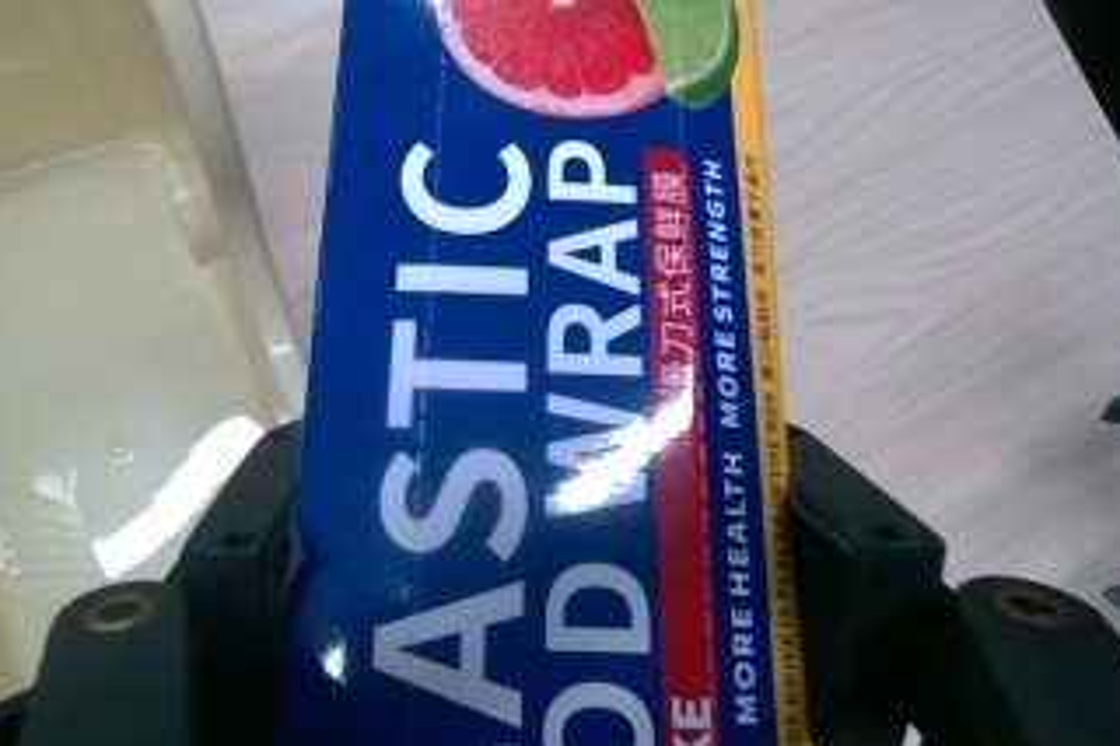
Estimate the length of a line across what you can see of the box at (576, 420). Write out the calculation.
True size: about 5.4 cm
Endpoints: (306, 420), (785, 420)
Size in pixels = 785 - 306 = 479 px
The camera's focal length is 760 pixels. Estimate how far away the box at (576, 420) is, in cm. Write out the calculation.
Depth = focal length * true size / size in pixels = 760 * 5.4 / 479 = 8.6 cm
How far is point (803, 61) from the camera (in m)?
0.434
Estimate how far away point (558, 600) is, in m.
0.079
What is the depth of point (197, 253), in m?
0.359
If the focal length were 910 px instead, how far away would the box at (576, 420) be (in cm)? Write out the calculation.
Depth = focal length * true size / size in pixels = 910 * 5.4 / 479 = 10.3 cm
